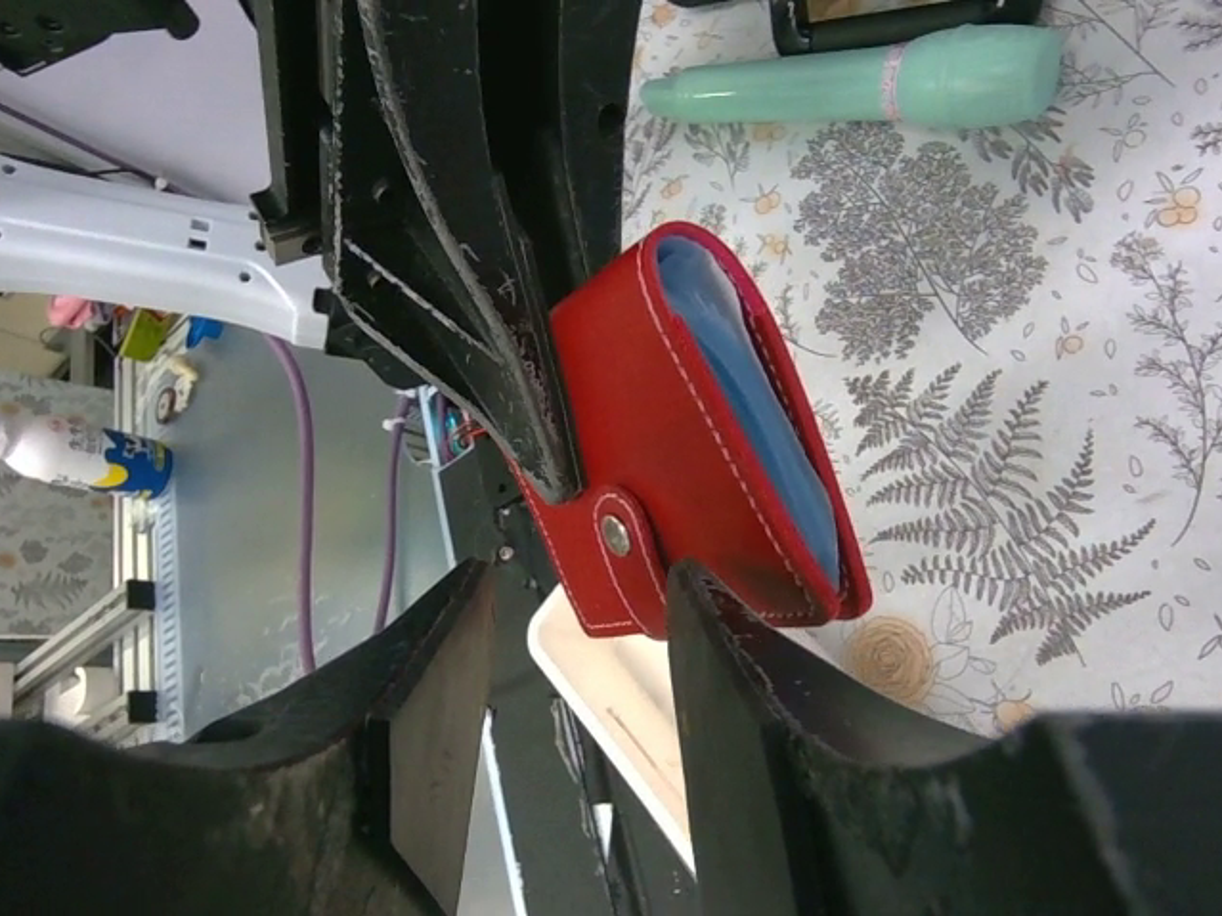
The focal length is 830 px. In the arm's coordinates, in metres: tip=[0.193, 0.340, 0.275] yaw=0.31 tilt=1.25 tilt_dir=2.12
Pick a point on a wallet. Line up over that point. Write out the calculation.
Wallet: at (714, 488)
Going straight down, the gripper lands at: (960, 655)
Error right in the picture ≈ 0.021 m (measured in the arm's xy plane; from this camera angle, the point appears left of the landing spot)
Error up in the picture ≈ 0.014 m
Picture right, in the arm's axes = (cos(yaw), sin(yaw)) = (cos(0.31), sin(0.31)) = (0.952, 0.305)
Picture up, in the arm's axes = (-sin(yaw), cos(yaw)) = (-0.305, 0.952)
Move = error right × picture right + error up × picture up = 0.021 × (0.952, 0.305) + 0.014 × (-0.305, 0.952) = (0.016, 0.020) m
New position = tip + move = (0.193, 0.340) + (0.016, 0.020) = (0.209, 0.360) m
Distance to move = √(0.016² + 0.020²) = 0.026 m
Lined up before moving (within 0.02 m)? 0.026 ≥ 0.02, so no
